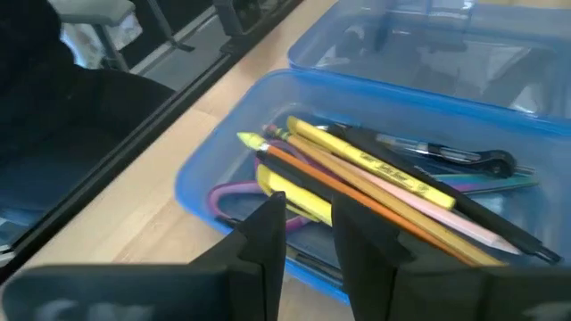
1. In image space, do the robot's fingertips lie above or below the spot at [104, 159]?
Below
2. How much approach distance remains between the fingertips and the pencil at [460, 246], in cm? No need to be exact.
3
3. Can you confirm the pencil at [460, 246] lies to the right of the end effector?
Yes
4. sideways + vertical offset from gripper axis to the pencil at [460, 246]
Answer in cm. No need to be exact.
right by 8 / down by 4
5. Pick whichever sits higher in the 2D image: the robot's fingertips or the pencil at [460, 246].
The robot's fingertips
